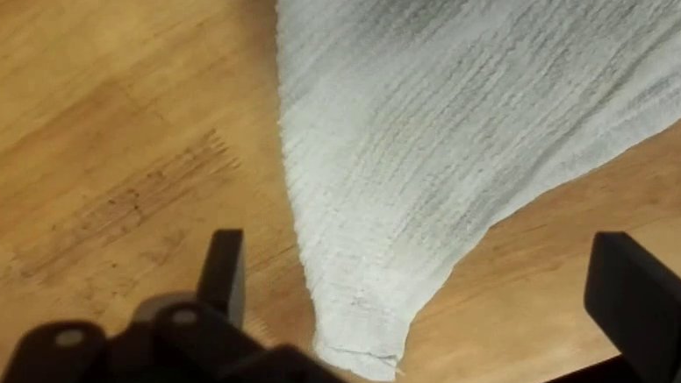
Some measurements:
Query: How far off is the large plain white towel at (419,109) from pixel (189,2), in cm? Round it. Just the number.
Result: 10
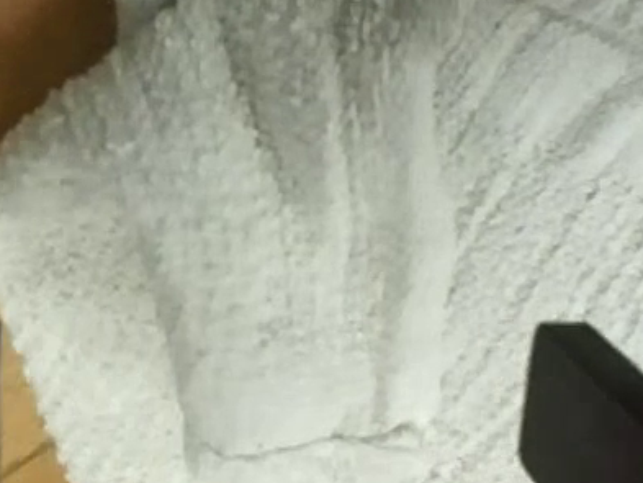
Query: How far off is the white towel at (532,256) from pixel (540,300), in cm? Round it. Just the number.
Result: 1
